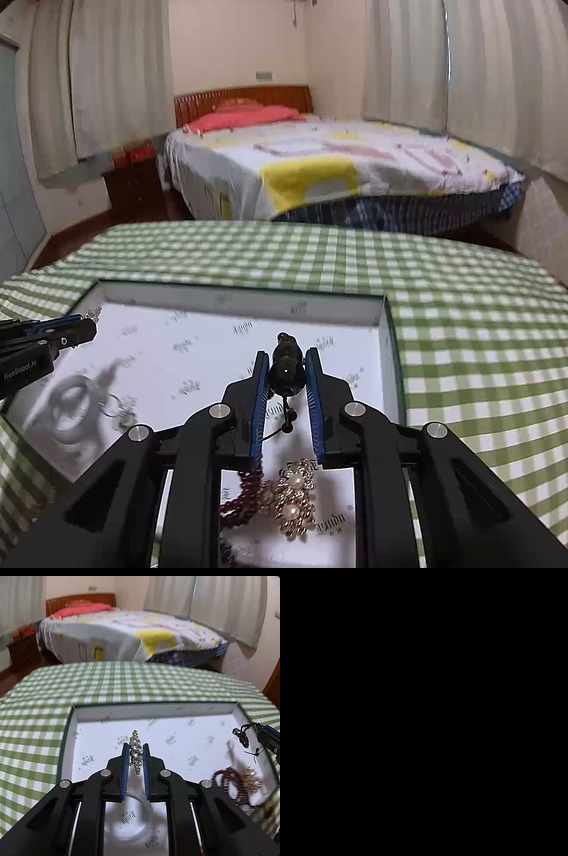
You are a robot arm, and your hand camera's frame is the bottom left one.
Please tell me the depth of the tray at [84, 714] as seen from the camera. Maybe 7.8 in.
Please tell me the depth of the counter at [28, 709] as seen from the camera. Maybe 8.2 in.
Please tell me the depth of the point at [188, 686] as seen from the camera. Maybe 13.2 in.
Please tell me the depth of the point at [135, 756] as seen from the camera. Maybe 4.7 in.
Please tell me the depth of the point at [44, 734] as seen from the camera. Maybe 7.0 in.
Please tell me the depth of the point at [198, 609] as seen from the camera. Maybe 44.1 in.
